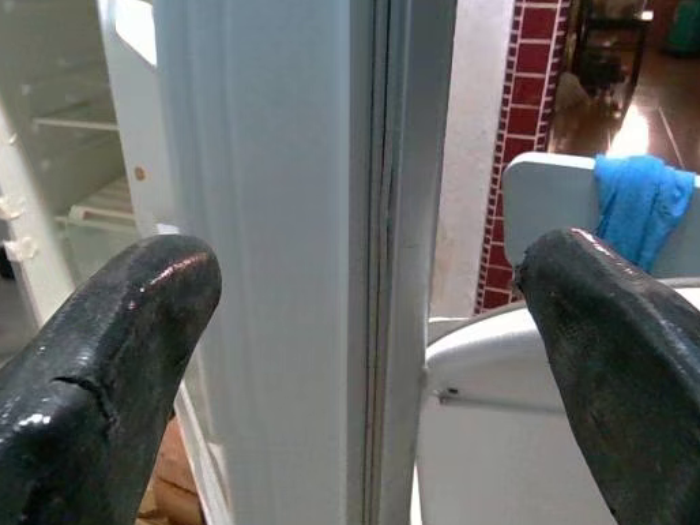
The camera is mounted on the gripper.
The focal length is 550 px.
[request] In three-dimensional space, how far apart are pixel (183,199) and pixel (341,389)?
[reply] 14.3 cm.
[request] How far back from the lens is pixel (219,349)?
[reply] 31.2 cm.
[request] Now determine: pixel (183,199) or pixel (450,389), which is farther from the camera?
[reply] Pixel (450,389).
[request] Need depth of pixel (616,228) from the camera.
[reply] 68.6 cm.
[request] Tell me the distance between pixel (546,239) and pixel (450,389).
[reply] 28.2 cm.
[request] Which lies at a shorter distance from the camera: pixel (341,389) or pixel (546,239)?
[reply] Pixel (546,239).
